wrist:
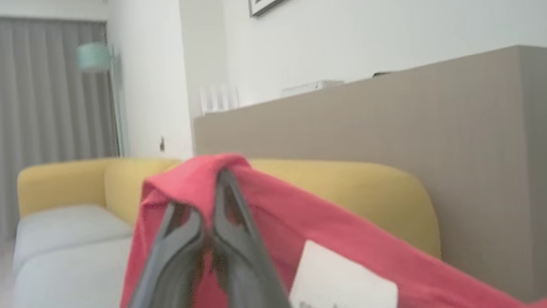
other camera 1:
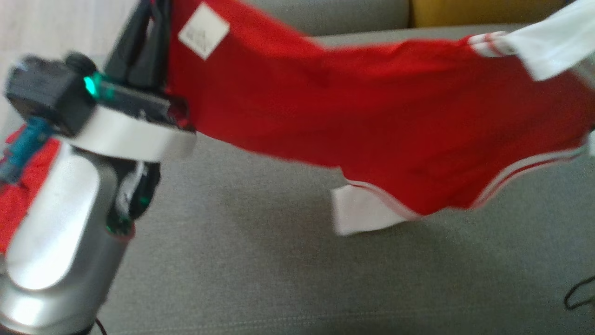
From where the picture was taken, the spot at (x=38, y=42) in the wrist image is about 3.1 metres away.
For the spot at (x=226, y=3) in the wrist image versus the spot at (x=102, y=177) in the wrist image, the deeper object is the spot at (x=102, y=177) in the wrist image.
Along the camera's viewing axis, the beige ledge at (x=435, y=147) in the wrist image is 0.9 metres out.
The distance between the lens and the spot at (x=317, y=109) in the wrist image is 1.2 metres.
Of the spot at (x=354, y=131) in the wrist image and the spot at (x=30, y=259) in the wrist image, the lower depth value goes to the spot at (x=354, y=131) in the wrist image.
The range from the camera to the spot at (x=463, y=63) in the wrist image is 0.8 metres.
